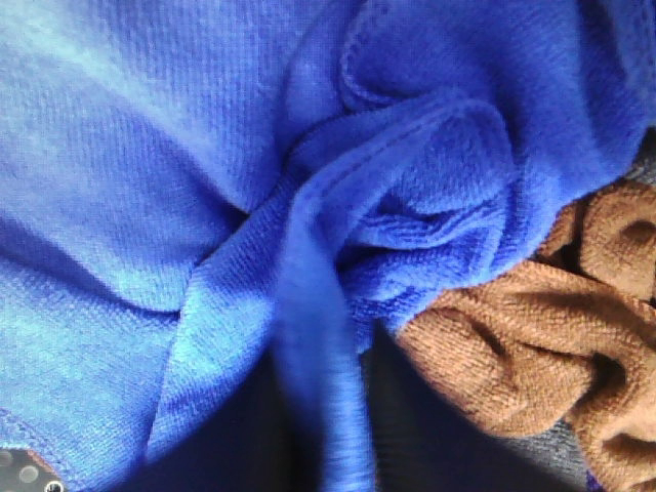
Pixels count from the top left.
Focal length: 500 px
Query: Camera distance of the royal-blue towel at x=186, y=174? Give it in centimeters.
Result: 11.9 cm.
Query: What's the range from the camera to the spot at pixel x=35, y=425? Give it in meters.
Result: 0.147 m.
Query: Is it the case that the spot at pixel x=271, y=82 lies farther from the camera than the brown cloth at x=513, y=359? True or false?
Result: False.
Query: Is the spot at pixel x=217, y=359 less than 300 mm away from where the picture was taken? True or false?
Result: True.
